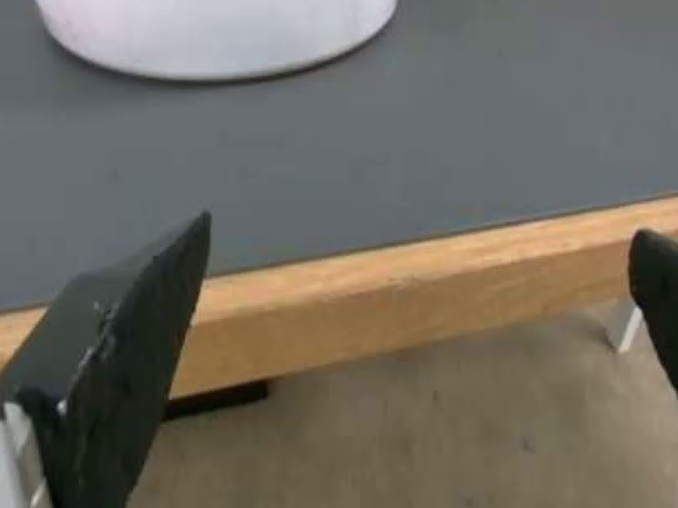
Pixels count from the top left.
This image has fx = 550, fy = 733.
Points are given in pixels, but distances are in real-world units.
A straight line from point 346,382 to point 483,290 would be 1012 millimetres long.
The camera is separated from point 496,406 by 1114 millimetres.
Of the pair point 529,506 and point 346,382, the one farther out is point 346,382.
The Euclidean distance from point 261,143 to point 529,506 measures 917 millimetres.
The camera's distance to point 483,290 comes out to 176 millimetres.
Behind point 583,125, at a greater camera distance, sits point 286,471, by 805 millimetres.
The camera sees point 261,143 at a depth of 213 millimetres.
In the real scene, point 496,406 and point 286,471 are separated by 435 millimetres, point to point.
